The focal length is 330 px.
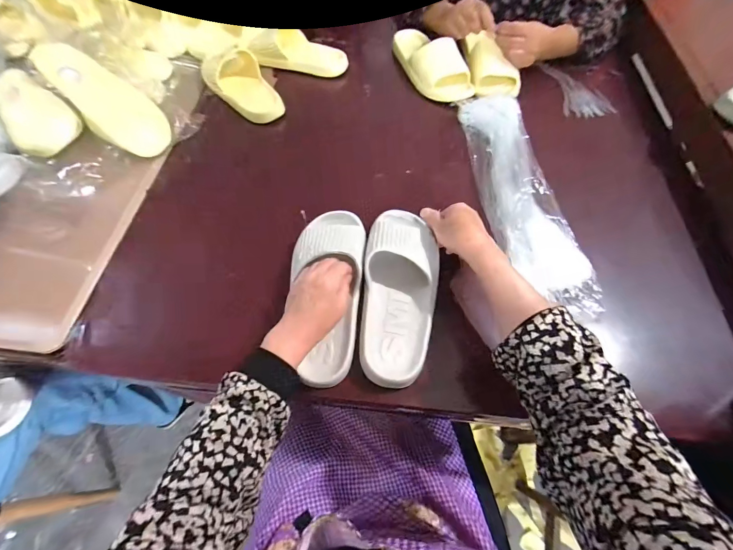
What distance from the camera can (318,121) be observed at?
2.274ft

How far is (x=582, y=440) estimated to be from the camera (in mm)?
268

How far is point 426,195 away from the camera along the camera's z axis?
2.012 ft

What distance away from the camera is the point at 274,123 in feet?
2.246

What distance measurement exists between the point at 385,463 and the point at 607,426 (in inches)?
16.12

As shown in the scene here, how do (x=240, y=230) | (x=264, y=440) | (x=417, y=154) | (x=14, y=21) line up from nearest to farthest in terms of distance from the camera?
(x=264, y=440) < (x=240, y=230) < (x=417, y=154) < (x=14, y=21)

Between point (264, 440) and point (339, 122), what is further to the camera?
point (339, 122)

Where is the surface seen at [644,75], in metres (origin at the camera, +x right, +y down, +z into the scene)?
(0.640, -0.458, 0.749)

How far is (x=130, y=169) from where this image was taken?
578 millimetres

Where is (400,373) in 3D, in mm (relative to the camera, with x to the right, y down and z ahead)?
(44, 126, 415)

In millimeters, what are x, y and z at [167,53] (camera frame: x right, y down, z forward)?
(-456, -507, 747)

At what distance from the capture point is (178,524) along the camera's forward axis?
10.45 inches

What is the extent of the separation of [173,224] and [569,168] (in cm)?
84.9

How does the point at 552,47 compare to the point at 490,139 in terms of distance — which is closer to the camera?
the point at 490,139

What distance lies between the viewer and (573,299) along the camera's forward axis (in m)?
0.476

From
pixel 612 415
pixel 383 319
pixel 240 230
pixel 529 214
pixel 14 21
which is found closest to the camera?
pixel 612 415

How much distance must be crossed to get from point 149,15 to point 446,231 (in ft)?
3.000

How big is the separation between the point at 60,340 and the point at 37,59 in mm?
501

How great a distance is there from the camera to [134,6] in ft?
2.596

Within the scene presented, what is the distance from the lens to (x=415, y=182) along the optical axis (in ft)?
2.076

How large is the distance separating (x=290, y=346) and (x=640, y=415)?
13.23 inches

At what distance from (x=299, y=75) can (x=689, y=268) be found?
2.689ft

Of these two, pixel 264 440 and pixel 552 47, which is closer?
pixel 264 440
